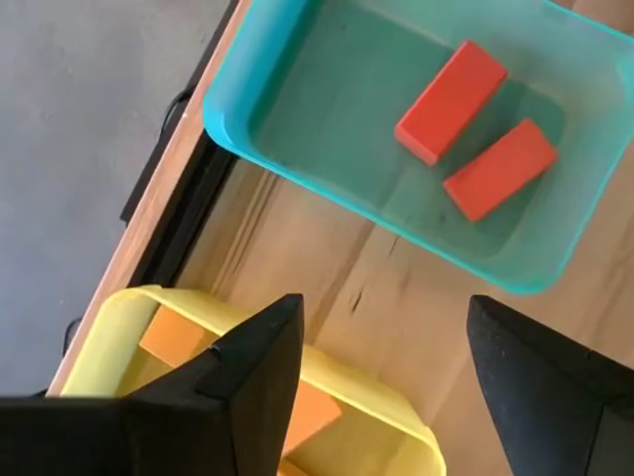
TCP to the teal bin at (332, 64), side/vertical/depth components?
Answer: 0.024 m to the left, 0.068 m up, 0.186 m forward
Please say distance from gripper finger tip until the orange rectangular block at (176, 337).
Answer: 0.175 m
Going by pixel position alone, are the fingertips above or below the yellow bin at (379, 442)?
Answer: above
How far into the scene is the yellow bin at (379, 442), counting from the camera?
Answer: 0.266 m
